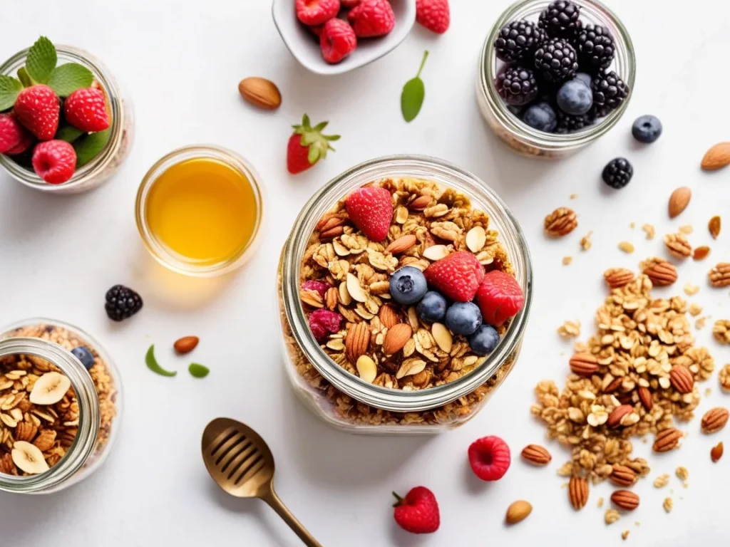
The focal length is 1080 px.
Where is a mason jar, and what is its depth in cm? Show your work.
Pixel: (350, 387)
Endpoints: (367, 431), (433, 159)
Apparent size = sqrt((433 - 367)^2 + (431 - 159)^2) = 280 px
Physical size ≈ 12.3 cm
Depth = focal length * physical size / apparent size = 1080 * 12.3 / 280 = 47.4 cm
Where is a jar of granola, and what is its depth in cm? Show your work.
Pixel: (373, 308)
Endpoints: (365, 431), (426, 157)
Apparent size = sqrt((426 - 365)^2 + (431 - 157)^2) = 281 px
Physical size ≈ 12.0 cm
Depth = focal length * physical size / apparent size = 1080 * 12.0 / 281 = 46.1 cm
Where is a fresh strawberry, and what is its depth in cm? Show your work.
Pixel: (455, 275)
Endpoints: (424, 275), (483, 275)
Apparent size = 483 - 424 = 59 px
Physical size ≈ 2.4 cm
Depth = focal length * physical size / apparent size = 1080 * 2.4 / 59 = 43.9 cm
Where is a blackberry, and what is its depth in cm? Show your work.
Pixel: (517, 40)
Endpoints: (495, 53), (541, 28)
Apparent size = sqrt((541 - 495)^2 + (53 - 28)^2) = 52 px
Physical size ≈ 2.5 cm
Depth = focal length * physical size / apparent size = 1080 * 2.5 / 52 = 51.9 cm
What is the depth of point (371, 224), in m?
0.459
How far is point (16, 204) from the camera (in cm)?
56.9
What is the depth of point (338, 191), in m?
0.479
